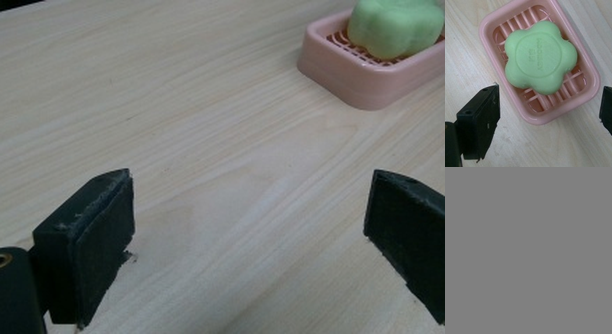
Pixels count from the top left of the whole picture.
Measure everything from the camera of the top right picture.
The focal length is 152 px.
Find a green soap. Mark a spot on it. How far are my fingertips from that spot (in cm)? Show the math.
Where the fingertips would meet: at (547, 92), depth ≈ 11.2 cm
Green soap: at (539, 56), depth ≈ 12.5 cm
Ahead = object depth − fingertip depth = 12.5 − 11.2 = 1.3 cm
Right of the fingertips ≈ -0.5 cm
Down from the fingertips ≈ -2.9 cm
Total distance = √(ahead² + right² + down²) = √(1.3² + (-0.5)² + (-2.9)²) = 3.2 cm
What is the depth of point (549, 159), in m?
0.174
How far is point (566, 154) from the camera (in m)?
0.172
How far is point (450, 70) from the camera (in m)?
0.188
